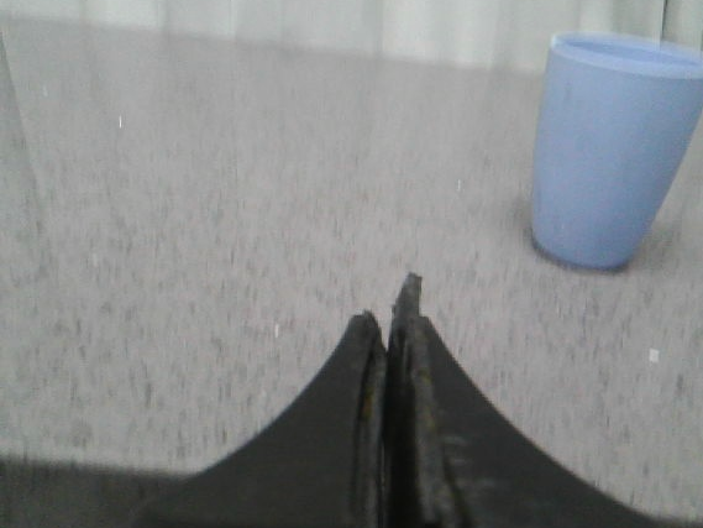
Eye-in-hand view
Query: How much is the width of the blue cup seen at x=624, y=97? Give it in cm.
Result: approx. 6.7 centimeters
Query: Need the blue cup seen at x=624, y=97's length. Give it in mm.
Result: approx. 127 millimeters
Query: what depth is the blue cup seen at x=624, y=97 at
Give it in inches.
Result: approx. 10.6 inches
